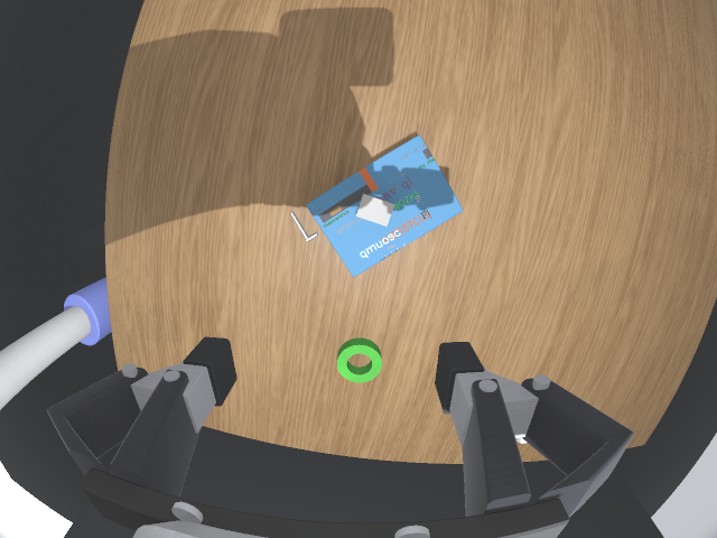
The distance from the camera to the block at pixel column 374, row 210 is 322 mm.
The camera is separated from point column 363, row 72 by 328 mm.
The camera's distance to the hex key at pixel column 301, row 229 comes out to 374 mm.
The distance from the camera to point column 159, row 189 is 362 mm.
